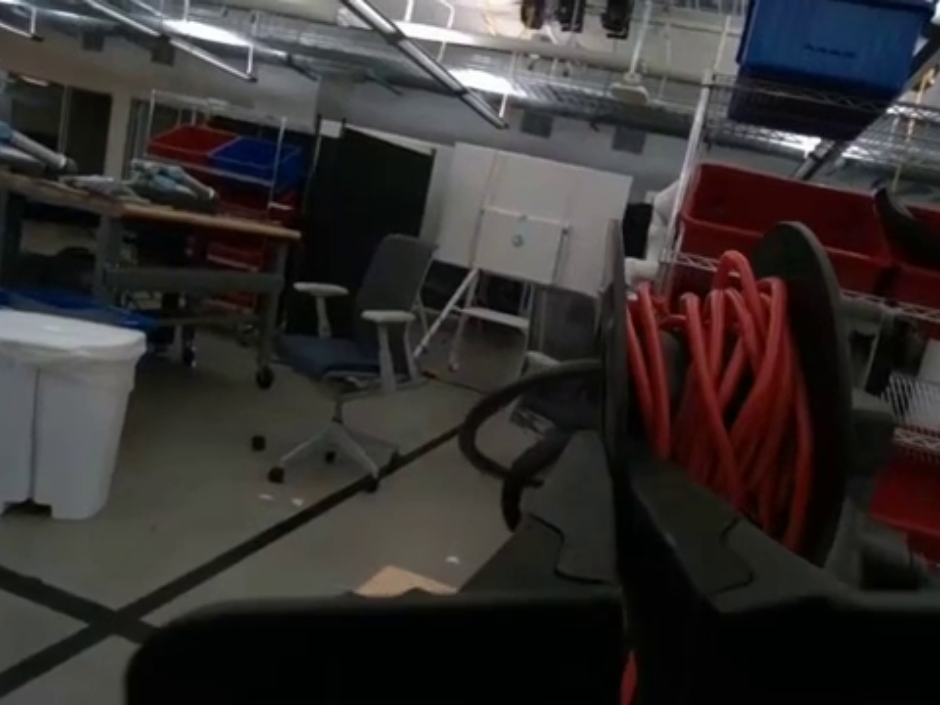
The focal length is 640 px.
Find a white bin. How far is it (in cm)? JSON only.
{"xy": [53, 363], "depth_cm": 191.0}
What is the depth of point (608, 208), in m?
4.947
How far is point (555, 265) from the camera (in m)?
4.979
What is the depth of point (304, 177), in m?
4.582
